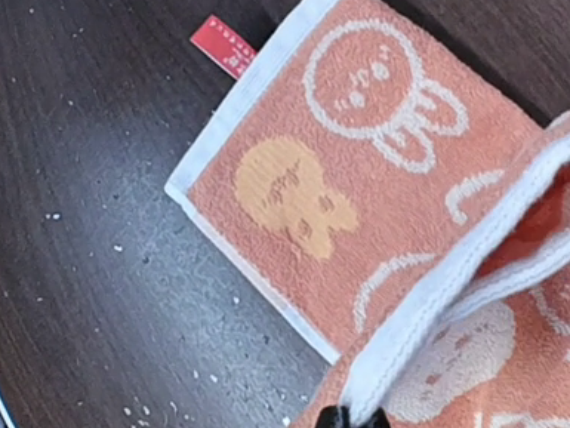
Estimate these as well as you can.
Along the camera's viewing axis, the orange towel at pixel (353, 132) is 20 cm out.
As far as I can tell, the spot at pixel (138, 317) is 25 cm from the camera.
The photo places the spot at pixel (554, 12) at a depth of 18 cm.
When the spot at pixel (366, 166) and the spot at pixel (42, 292) are compared by camera distance, the farther is the spot at pixel (42, 292).
The front-to-back separation from the spot at pixel (458, 209) back to the spot at pixel (125, 399) is 6 cm.
Looking through the camera, the spot at pixel (461, 59) is about 20 cm away.
